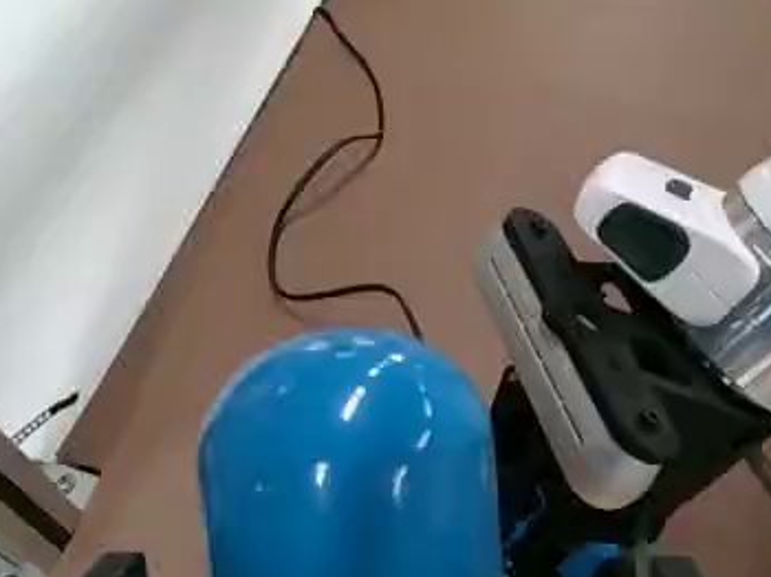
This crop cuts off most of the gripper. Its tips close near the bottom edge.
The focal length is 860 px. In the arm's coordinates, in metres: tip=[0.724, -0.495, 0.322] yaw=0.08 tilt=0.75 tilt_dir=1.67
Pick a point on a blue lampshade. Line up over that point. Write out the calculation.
Blue lampshade: pixel (357, 523)
Going straight down, the gripper lands at: (403, 568)
Error right in the picture ≈ -0.005 m
Error up in the picture ≈ -0.001 m
Picture right, in the arm's axes = (cos(yaw), sin(yaw)) = (cos(0.08), sin(0.08)) = (0.997, 0.080)
Picture up, in the arm's axes = (-sin(yaw), cos(yaw)) = (-0.080, 0.997)
Move = error right × picture right + error up × picture up = -0.005 × (0.997, 0.080) + (-0.001) × (-0.080, 0.997) = (-0.005, -0.001) m
Target = tip + move = (0.724, -0.495) + (-0.005, -0.001) = (0.719, -0.496) m
Distance to move = √((-0.005)² + (-0.001)²) = 0.005 m
Lined up already (within 0.02 m)? 0.005 < 0.02, so yes
